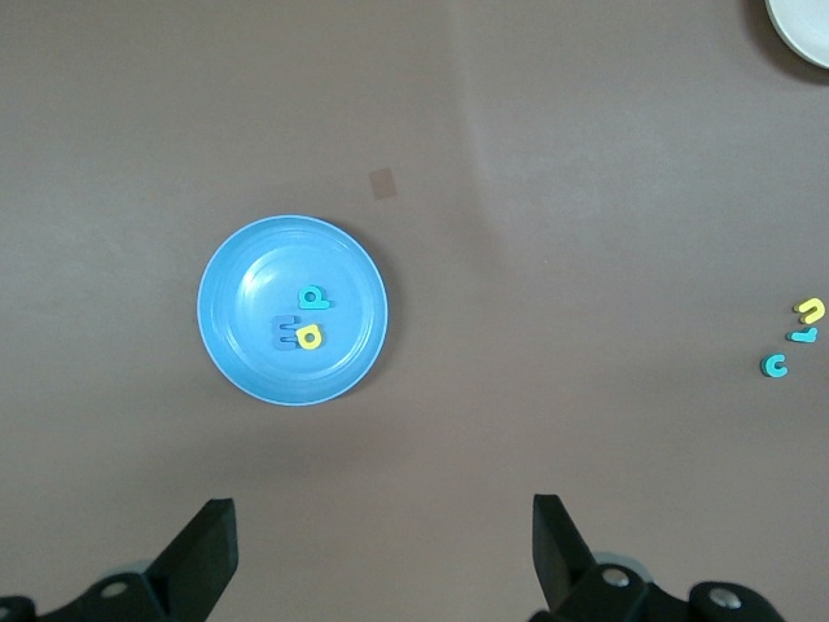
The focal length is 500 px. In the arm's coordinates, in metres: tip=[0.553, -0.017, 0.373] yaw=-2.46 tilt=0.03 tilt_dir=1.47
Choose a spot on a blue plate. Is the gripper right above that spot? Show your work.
Blue plate: pixel (246, 323)
Going straight down, the gripper lands at: (418, 334)
Offset right in the image ~ -0.184 m
Offset up in the image ~ 0.016 m
Image right, in the arm's axes = (cos(yaw), sin(yaw)) = (cos(-2.46), sin(-2.46)) = (-0.777, -0.630)
Image up, in the arm's axes = (-sin(yaw), cos(yaw)) = (0.630, -0.777)
Move = offset right * image right + offset up * image up = -0.184 * (-0.777, -0.630) + 0.016 * (0.630, -0.777) = (0.153, 0.103) m
Target = tip + move = (0.553, -0.017) + (0.153, 0.103) = (0.706, 0.086) m
Distance to move = sqrt(0.153**2 + 0.103**2) = 0.184 m
Lined up (within 0.02 m)? 0.184 >= 0.02, so no
